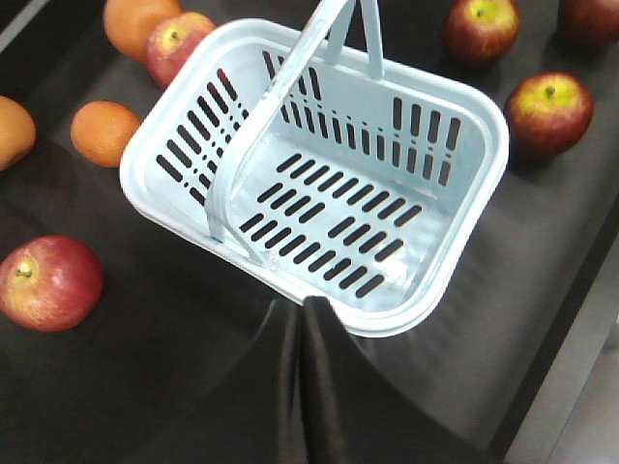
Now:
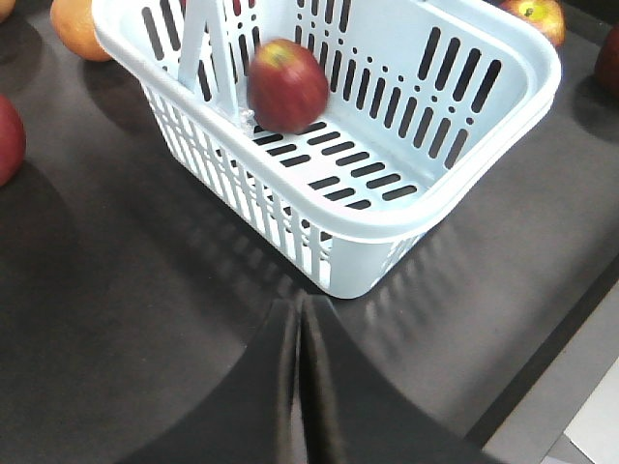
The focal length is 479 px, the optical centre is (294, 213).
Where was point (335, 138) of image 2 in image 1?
[340, 179]
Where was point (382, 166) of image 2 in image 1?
[387, 194]
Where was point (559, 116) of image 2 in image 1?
hidden
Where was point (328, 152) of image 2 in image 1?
[338, 194]
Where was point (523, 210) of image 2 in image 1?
[517, 201]
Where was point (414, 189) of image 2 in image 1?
[420, 209]
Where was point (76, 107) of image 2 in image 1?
[123, 213]
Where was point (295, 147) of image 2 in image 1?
[309, 197]
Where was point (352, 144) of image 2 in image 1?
[356, 180]
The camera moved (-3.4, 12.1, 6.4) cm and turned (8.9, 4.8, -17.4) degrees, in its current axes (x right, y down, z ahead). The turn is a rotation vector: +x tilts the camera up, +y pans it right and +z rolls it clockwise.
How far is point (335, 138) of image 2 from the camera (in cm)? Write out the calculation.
In image 1: (340, 179)
Lens distortion: small
Corrected for the turn = (340, 179) rotated by (-8.9, -4.8, 17.4) degrees = (297, 262)
Shift in y = 262 − 138 = 124 px
Pixels from centre = 262 − 213 = 49 px
Depth = (focal length × move down − pixels from centre × move ahead) / shift = (479 × 12.1 − 49 × 6.4) / 124 = (5795.9 − 313.6) / 124 = 5482.3 / 124 = 44.2 cm
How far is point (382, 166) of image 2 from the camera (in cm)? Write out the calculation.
In image 1: (387, 194)
Lens distortion: small
Corrected for the turn = (387, 194) rotated by (-8.9, -4.8, 17.4) degrees = (337, 290)
Shift in y = 290 − 166 = 124 px
Pixels from centre = 290 − 213 = 77 px
Depth = (focal length × move down − pixels from centre × move ahead) / shift = (479 × 12.1 − 77 × 6.4) / 124 = (5795.9 − 492.8) / 124 = 5303.1 / 124 = 42.8 cm
